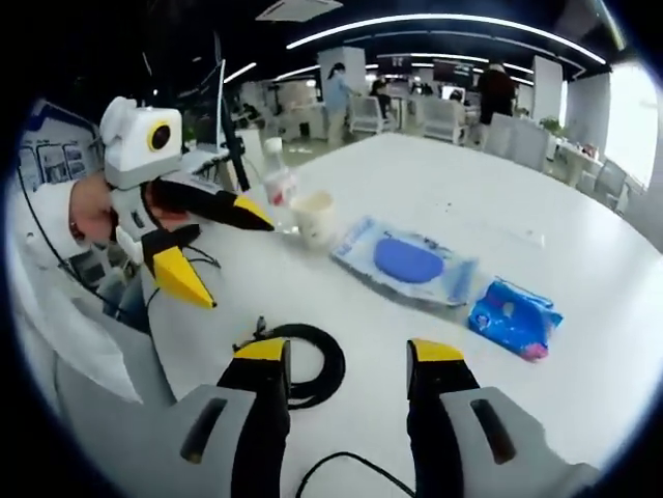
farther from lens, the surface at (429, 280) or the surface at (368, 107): surface at (368, 107)
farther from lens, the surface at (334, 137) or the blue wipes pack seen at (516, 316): surface at (334, 137)
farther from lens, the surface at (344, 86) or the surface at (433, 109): surface at (344, 86)
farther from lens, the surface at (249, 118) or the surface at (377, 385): surface at (249, 118)
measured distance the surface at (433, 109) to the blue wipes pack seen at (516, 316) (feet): 9.2
